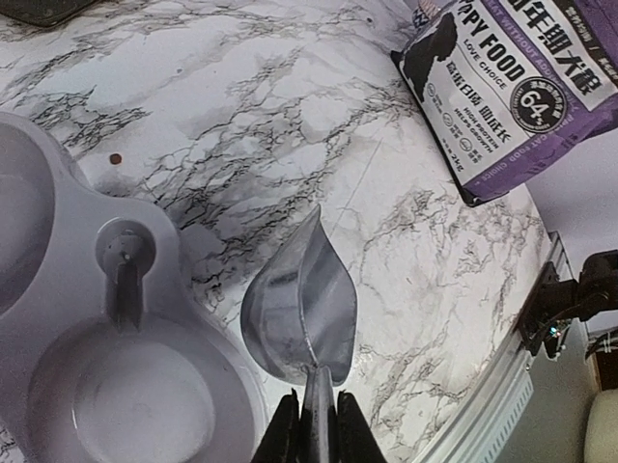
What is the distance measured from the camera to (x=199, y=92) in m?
0.254

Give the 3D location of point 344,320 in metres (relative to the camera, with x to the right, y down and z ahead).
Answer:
(0.011, 0.033, 0.125)

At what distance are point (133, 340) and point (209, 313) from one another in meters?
0.056

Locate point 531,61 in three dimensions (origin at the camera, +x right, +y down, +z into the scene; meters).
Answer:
(0.242, -0.197, 0.272)

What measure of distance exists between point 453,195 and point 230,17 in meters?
0.340

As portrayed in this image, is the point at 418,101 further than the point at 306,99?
Yes

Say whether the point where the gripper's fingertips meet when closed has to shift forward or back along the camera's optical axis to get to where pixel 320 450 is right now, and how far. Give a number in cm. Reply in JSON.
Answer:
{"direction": "back", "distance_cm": 3.0}

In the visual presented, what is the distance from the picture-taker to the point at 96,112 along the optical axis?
20.4cm

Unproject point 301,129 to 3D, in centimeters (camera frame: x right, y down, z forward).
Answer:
(-1.3, -10.1, 29.4)

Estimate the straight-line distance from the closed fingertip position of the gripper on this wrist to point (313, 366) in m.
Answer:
0.015

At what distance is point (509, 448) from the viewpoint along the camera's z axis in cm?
32.3

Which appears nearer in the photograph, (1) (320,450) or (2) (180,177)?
(1) (320,450)

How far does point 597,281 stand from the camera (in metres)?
0.331

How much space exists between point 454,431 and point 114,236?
35.5 centimetres

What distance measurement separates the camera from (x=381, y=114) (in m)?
0.361

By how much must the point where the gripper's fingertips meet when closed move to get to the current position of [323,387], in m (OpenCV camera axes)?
(0.002, -0.008, -0.002)

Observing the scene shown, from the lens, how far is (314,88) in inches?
12.62

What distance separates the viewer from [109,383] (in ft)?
0.538

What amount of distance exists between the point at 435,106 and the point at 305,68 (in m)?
0.176

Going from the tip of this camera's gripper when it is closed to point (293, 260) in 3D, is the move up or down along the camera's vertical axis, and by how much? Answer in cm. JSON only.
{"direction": "up", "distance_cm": 4.5}

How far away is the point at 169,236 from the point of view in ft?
0.535

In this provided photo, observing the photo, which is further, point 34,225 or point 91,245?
point 34,225

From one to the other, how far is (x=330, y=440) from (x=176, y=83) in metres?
0.284

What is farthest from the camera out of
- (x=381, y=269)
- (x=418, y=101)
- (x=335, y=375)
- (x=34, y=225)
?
(x=418, y=101)

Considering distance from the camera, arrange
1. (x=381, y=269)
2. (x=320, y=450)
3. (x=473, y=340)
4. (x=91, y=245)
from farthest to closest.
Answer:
1. (x=473, y=340)
2. (x=381, y=269)
3. (x=91, y=245)
4. (x=320, y=450)

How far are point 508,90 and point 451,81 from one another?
0.247 feet

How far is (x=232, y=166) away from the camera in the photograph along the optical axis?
9.83 inches
